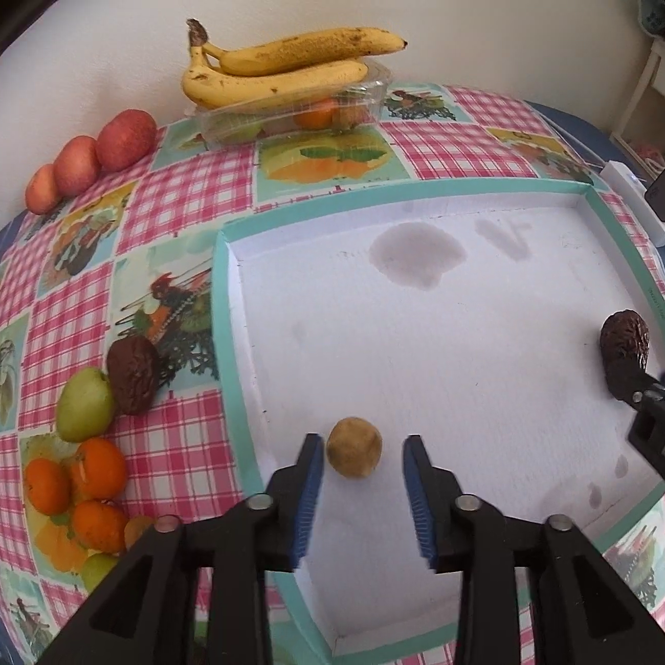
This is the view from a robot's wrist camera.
<question>Which way should the wrist shift in the image, right or left, to go from hovering above the small tan round fruit at (353,446) to hovering above the dark wrinkled avocado?</question>
<answer>Left.</answer>
<question>If the small tan round fruit at (353,446) drifted to the right in the image, would it gain clearance from the dark wrinkled avocado?</question>
<answer>Yes.</answer>
<question>Would the part of the white tray at (222,317) be in the half of this photo touching the neighbouring image if the neighbour went on the right?</question>
<answer>No.</answer>
<question>In standard image coordinates, is the x value of the white tray at (222,317) greater than half the image width?</question>
<answer>No.</answer>
